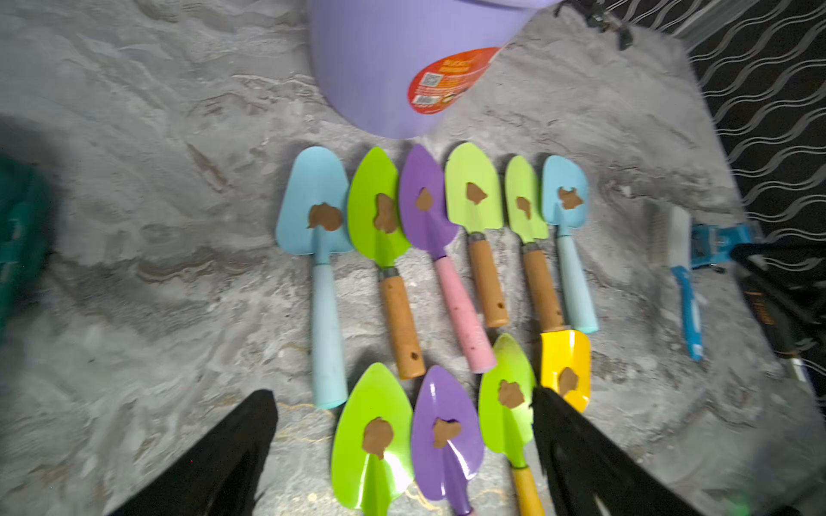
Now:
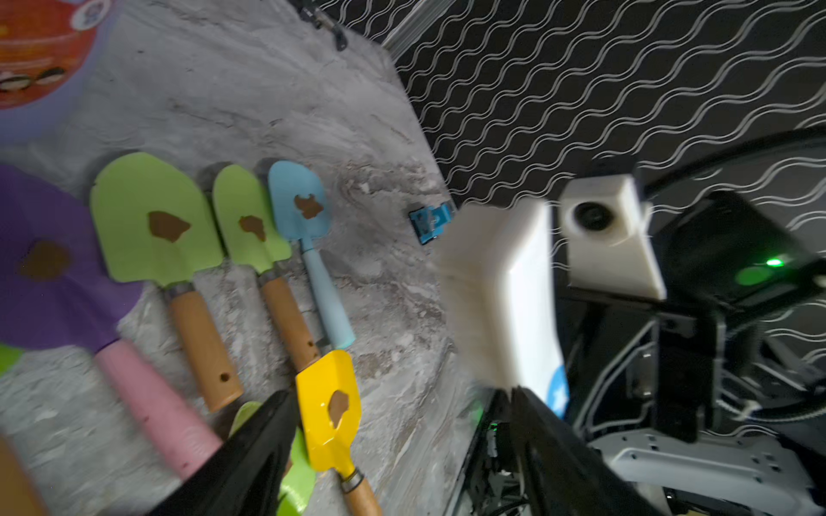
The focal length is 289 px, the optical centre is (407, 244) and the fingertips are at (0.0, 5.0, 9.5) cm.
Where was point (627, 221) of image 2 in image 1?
out of view
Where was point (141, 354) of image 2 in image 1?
[455, 270]
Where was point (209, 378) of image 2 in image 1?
[490, 302]
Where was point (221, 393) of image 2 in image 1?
[497, 315]
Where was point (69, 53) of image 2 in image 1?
[474, 79]
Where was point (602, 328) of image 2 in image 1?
out of view
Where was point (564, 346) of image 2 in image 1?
out of view
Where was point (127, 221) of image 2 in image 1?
[457, 186]
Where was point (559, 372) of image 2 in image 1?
out of view
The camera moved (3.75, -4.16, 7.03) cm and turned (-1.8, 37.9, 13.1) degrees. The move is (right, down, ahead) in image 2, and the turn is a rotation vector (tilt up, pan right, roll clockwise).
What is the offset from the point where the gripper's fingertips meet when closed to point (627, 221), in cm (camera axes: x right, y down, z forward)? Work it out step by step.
In image 1: out of view, so can't triangulate
Estimated depth: about 15.3 cm
Right of the camera = (x - centre x) * depth / focal length = (627 - 407) * 15.3 / 289 = 11.6 cm
Down from the camera = (y - centre y) * depth / focal length = (221 - 244) * 15.3 / 289 = -1.2 cm
Offset = (right, down, depth) - fingertips = (11.6, -1.2, 15.3) - (0.0, 5.0, 9.5) = (11.6, -6.2, 5.8) cm
Is that point where the fingertips would close? no
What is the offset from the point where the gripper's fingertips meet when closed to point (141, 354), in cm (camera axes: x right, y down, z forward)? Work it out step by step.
In image 1: (455, 270)
Lens distortion: small
With the camera's turn undone = (455, 270) rotated by (1.8, -37.9, -13.1) degrees = (257, 274)
Shift in x = 257 - 141 = 116 px
Pixels from centre = 257 - 407 = -150 px
Depth = (focal length * move right - pixels from centre * move ahead) / shift = (289 * 3.75 - (-150) * 7.03) / 116 = (1083.75 - (-1054.5)) / 116 = 2138.25 / 116 = 18.4 cm
Right of the camera: about -16.9 cm
Down from the camera: about 6.6 cm
Offset = (right, down, depth) - fingertips = (-16.9, 6.6, 18.4) - (0.0, 5.0, 9.5) = (-16.9, 1.6, 8.9) cm
Is that point where the fingertips would close? no
